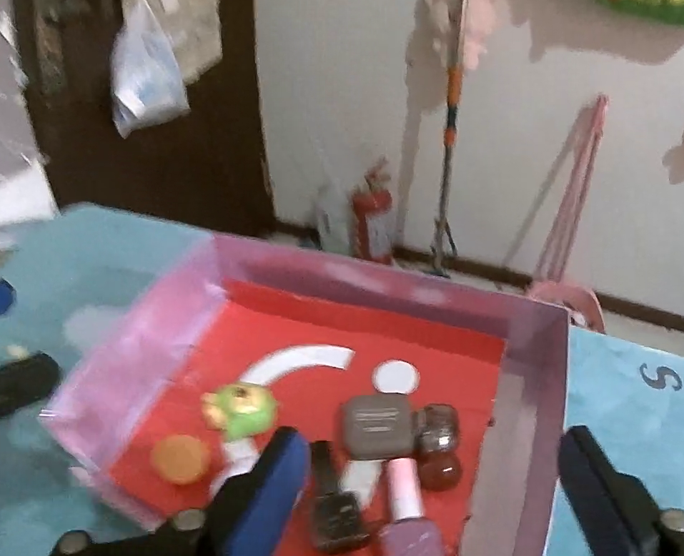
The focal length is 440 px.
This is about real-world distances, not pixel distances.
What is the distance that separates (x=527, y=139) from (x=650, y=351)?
3.080 feet

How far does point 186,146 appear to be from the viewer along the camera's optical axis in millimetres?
1175

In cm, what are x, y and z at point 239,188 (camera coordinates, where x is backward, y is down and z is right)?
(-147.2, -30.9, -35.9)

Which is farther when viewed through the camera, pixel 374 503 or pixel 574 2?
pixel 574 2

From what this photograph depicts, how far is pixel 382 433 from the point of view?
27.7cm

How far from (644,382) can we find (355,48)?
3.890ft

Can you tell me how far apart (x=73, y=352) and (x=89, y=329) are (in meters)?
0.03

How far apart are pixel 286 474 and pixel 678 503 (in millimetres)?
298

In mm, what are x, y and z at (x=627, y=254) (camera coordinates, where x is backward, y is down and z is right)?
(-1156, -91, 879)

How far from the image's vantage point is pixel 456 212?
136.3cm

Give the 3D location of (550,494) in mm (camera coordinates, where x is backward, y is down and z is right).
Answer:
(-185, 111, 103)

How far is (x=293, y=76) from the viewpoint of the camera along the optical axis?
1315mm

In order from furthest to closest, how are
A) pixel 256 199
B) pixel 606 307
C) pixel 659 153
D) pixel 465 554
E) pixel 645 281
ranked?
pixel 256 199 > pixel 606 307 > pixel 645 281 > pixel 659 153 > pixel 465 554

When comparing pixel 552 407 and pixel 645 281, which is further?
pixel 645 281

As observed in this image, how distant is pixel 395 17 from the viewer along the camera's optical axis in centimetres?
106.2

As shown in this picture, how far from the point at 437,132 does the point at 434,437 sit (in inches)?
44.10

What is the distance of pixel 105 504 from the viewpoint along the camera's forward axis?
26.4 centimetres

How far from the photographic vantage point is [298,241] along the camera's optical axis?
1684 millimetres

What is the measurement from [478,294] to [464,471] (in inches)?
5.01

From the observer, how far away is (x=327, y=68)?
1.25m

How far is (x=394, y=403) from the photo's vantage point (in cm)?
29.3

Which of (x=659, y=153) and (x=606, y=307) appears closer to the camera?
(x=659, y=153)

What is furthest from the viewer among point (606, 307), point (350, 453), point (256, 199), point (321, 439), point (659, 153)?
point (256, 199)
